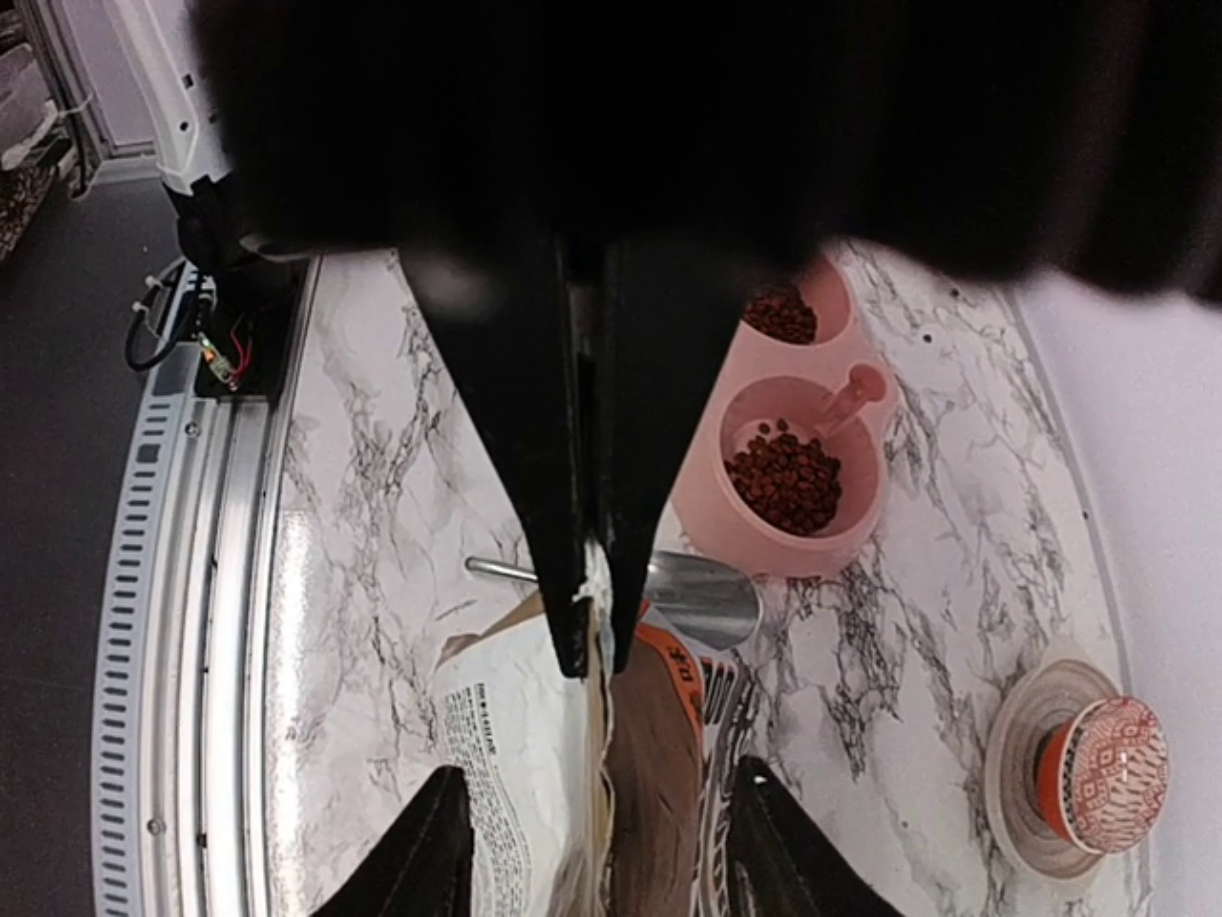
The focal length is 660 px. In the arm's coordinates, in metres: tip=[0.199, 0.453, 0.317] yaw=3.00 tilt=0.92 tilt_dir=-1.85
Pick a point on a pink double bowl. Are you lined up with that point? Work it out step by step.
Pink double bowl: pixel (812, 386)
Spot straight below the gripper: (595, 785)
Offset right in the image ~ 0.210 m
Offset up in the image ~ 0.251 m
Image right, in the arm's axes = (cos(yaw), sin(yaw)) = (cos(3.00), sin(3.00)) = (-0.990, 0.141)
Image up, in the arm's axes = (-sin(yaw), cos(yaw)) = (-0.141, -0.990)
Move = offset right * image right + offset up * image up = 0.210 * (-0.990, 0.141) + 0.251 * (-0.141, -0.990) = (-0.243, -0.219) m
Goal = tip + move = (0.199, 0.453) + (-0.243, -0.219) = (-0.044, 0.234) m
Length of the move = sqrt((-0.243)**2 + (-0.219)**2) = 0.327 m
Lined up (within 0.02 m)? 0.327 >= 0.02, so no
